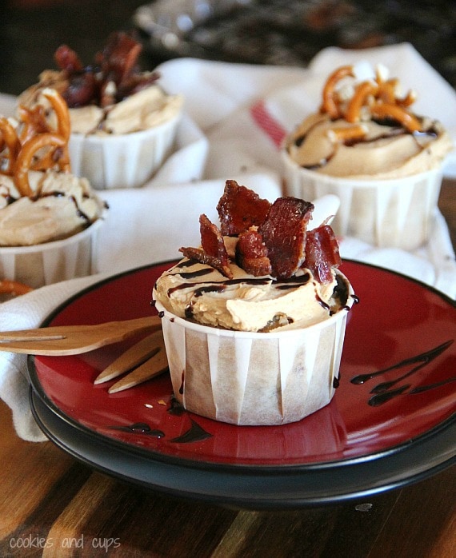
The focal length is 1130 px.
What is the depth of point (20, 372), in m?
0.435
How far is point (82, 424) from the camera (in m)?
0.393
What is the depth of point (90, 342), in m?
0.435
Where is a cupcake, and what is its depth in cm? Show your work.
Pixel: (256, 312)
Endpoints: (244, 423), (266, 200)
Span in the image = √((266 - 244)² + (423 - 200)²) = 224 px
Real span ≈ 8.1 cm
Distance from the camera = focal length × real span / span in the image = 1130 × 8.1 / 224 = 40.9 cm
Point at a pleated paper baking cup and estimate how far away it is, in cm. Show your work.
Pixel: (254, 369)
Endpoints: (170, 369), (338, 369)
Span in the image = 338 - 170 = 168 px
Real span ≈ 6.0 cm
Distance from the camera = focal length × real span / span in the image = 1130 × 6.0 / 168 = 40.4 cm
